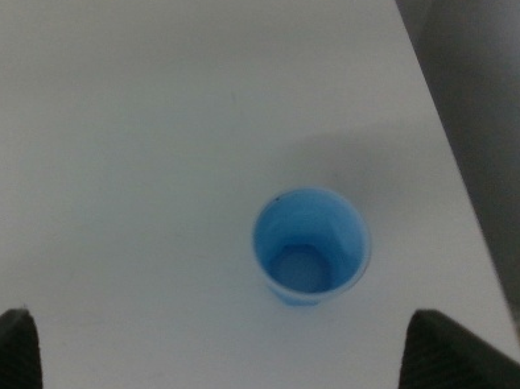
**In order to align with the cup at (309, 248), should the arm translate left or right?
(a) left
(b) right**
(b) right

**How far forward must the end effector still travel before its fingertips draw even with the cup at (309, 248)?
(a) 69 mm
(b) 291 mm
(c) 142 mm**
(b) 291 mm

